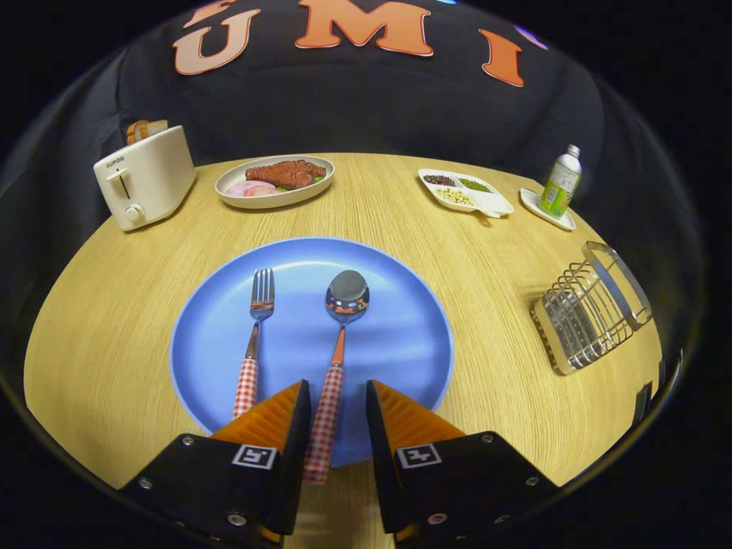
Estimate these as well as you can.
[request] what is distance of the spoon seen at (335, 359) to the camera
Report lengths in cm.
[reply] 16.0
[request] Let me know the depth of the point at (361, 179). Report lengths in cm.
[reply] 41.6
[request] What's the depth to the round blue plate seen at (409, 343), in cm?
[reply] 18.1
